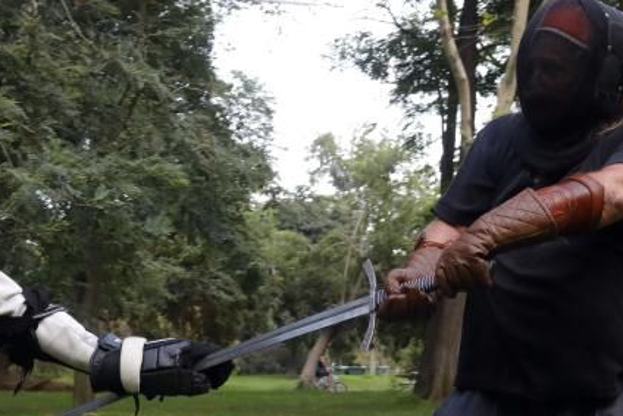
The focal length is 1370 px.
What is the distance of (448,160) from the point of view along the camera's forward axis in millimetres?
28690

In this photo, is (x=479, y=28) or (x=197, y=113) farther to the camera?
(x=479, y=28)

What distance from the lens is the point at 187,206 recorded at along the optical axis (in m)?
17.6

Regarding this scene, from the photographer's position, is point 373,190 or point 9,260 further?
point 373,190

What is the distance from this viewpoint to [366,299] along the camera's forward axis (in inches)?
154

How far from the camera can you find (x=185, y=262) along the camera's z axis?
33046 millimetres

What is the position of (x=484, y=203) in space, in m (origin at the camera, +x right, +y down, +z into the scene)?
(0.54, -0.01, 4.43)

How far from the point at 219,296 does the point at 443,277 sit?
30097 millimetres

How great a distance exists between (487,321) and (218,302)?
3553 cm

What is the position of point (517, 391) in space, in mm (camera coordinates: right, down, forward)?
(618, 552, 4153)

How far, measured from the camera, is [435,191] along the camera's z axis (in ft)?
145

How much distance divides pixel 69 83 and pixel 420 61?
1815 cm

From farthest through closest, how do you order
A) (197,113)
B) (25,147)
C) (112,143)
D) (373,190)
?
(373,190) → (197,113) → (112,143) → (25,147)

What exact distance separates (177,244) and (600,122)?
19.3m

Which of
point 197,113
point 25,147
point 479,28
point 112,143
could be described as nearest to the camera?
point 25,147

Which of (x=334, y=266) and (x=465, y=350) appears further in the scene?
(x=334, y=266)

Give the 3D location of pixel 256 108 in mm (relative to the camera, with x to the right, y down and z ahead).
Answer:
(-841, -1505, 20927)

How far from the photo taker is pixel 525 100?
164 inches

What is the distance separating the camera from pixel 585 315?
407cm

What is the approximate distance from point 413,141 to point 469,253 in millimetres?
26660

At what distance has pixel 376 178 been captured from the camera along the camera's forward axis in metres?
49.1

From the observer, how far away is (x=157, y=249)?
20.3 meters

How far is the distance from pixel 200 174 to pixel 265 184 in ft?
11.2
